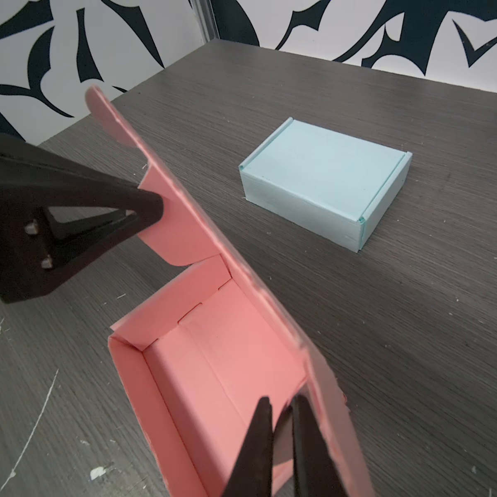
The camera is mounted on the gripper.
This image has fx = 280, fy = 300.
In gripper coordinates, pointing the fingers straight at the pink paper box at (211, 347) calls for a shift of 6 cm to the left and 9 cm down.
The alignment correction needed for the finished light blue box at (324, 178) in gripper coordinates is 4 cm to the right and 2 cm up.
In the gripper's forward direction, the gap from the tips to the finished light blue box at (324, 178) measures 22 cm.
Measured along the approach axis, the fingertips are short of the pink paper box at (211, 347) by 12 cm.
